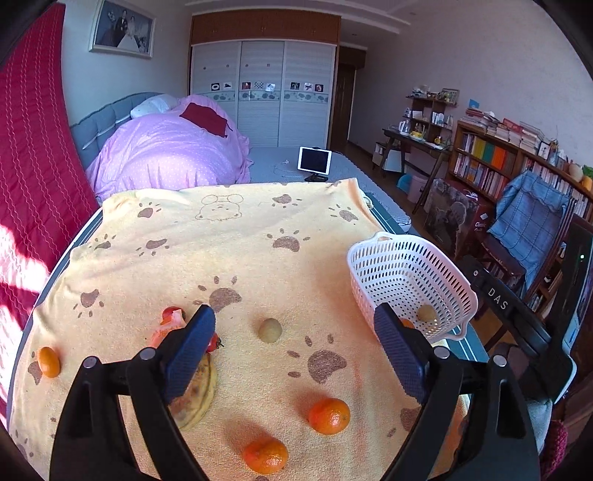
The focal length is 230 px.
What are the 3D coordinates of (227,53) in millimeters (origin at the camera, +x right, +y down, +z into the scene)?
(-1066, -3052, 2573)

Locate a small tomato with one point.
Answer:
(214, 342)

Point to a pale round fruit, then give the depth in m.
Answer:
(270, 329), 0.245 m

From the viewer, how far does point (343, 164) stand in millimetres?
2107

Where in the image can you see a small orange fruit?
(49, 362)

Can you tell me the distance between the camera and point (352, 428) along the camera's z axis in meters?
0.170

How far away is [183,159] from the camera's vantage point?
0.934 metres

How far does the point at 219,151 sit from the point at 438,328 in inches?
52.70

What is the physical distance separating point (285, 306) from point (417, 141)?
257.2 cm

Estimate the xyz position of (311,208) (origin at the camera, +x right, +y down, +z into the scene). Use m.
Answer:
(0.037, -0.078, 0.491)

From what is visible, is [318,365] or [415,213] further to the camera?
[415,213]

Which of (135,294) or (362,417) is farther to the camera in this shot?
(135,294)

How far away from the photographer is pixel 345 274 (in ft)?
1.149

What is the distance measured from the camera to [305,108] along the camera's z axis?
327.9cm

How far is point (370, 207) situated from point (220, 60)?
380.0cm

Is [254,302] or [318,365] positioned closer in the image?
[318,365]

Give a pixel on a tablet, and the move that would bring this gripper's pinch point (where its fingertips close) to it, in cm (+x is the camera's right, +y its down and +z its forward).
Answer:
[314, 160], offset (13.8, -61.8, 137.2)

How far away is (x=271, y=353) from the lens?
9.52 inches

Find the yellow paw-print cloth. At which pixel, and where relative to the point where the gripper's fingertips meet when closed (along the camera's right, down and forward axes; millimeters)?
(237, 252), offset (-92, -22, 235)

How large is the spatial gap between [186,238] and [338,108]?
5.739 metres

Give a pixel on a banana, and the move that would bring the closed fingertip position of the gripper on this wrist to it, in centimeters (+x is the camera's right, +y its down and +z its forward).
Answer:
[198, 395], offset (-9.1, 11.0, 3.8)

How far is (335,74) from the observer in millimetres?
2966

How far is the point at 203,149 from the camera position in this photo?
3.547 feet
